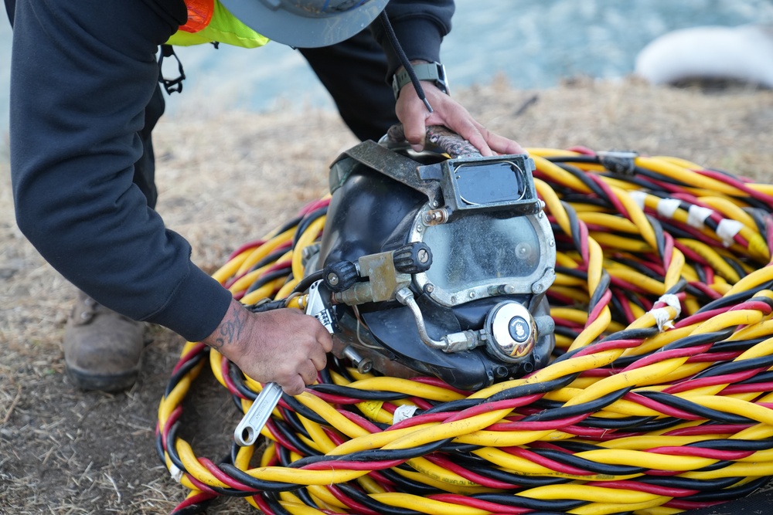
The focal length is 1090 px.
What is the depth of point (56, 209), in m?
1.290
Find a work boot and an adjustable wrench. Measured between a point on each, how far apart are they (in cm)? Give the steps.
Work boot: pixel (101, 347), depth: about 175.5 cm
Adjustable wrench: pixel (274, 388), depth: about 144.9 cm
Offset in the image plane: about 31.2 cm
Depth offset = 175.5 - 144.9 = 30.6 cm
Straight-line distance = sqrt(offset in the image plane^2 + depth offset^2) = sqrt(31.2^2 + 30.6^2) = 43.7 cm
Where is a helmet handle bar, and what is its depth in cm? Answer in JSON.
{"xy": [437, 141], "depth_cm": 157.5}
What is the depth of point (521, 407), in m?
1.440
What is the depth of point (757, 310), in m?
1.470
